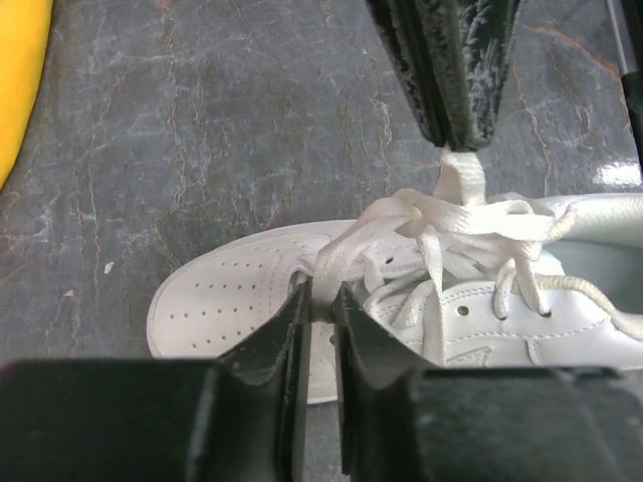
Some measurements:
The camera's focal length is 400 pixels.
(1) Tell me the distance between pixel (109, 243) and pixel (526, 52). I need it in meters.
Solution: roughly 0.336 meters
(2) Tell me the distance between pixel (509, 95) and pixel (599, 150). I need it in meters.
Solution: roughly 0.073 meters
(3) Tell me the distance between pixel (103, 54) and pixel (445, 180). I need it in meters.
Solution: roughly 0.318 meters
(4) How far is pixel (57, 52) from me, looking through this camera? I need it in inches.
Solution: Pixel (57, 52) sits about 12.0 inches away.
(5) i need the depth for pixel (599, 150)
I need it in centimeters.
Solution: Approximately 27.6 centimeters.
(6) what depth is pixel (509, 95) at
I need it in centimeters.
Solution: The depth is 29.1 centimeters.
